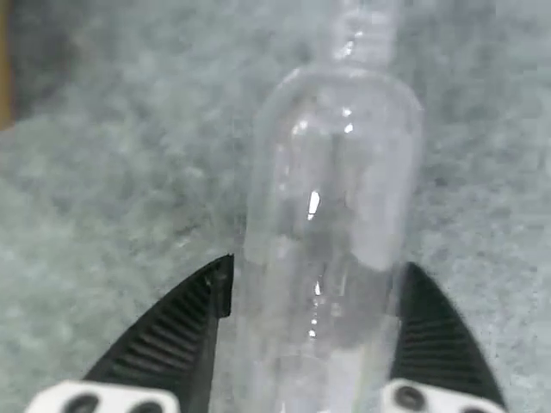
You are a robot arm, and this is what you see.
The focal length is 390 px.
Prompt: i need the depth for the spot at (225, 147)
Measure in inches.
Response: 4.8

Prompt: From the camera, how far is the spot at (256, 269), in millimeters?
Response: 126

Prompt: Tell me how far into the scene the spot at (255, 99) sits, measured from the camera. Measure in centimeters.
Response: 11.8

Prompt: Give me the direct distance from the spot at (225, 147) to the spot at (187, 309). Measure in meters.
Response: 0.050

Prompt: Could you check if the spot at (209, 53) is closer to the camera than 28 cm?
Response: Yep.

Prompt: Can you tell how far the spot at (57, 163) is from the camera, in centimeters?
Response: 11.8

